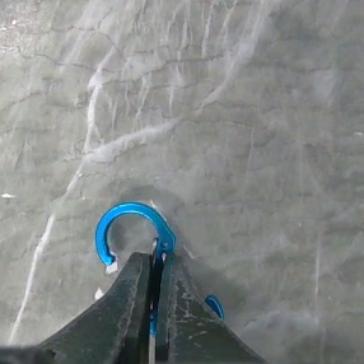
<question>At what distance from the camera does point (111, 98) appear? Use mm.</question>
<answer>157 mm.</answer>
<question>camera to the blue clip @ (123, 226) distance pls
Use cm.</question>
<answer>15.8 cm.</answer>
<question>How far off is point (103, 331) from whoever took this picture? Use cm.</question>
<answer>8.6 cm.</answer>
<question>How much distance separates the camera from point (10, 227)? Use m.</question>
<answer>0.160 m.</answer>
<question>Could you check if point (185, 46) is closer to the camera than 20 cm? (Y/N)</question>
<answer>Y.</answer>
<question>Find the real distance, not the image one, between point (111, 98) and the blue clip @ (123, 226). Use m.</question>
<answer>0.040 m.</answer>
